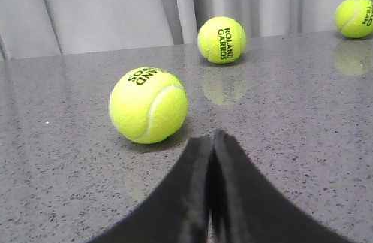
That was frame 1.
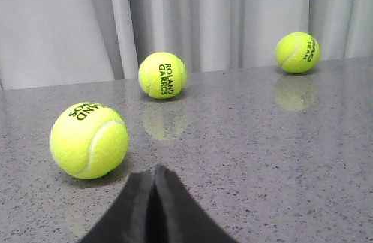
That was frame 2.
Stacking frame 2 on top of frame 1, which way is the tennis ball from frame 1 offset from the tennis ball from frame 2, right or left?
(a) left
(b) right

b

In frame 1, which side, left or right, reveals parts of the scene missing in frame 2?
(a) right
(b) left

b

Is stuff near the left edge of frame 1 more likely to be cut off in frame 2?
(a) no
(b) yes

b

